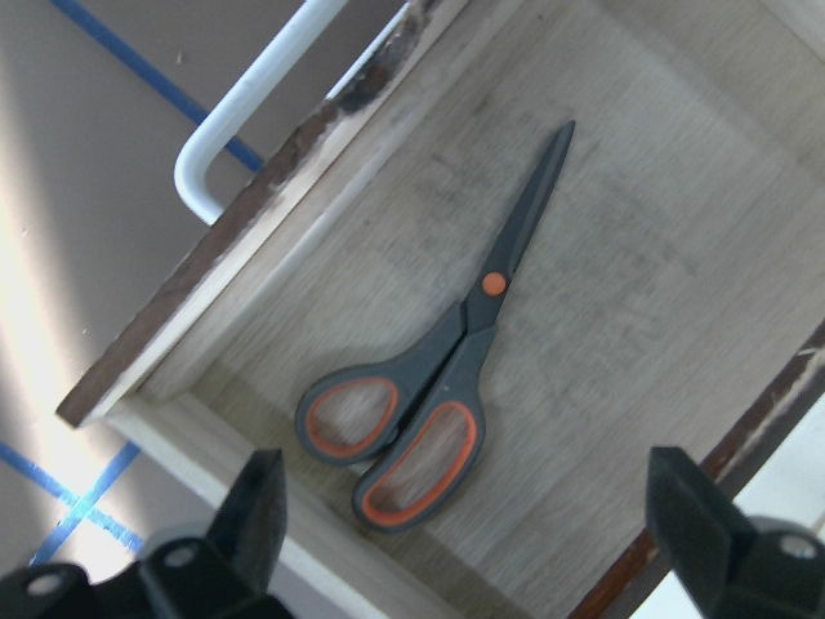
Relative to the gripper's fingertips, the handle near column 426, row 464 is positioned one centimetre left, five centimetres down and ten centimetres forward.
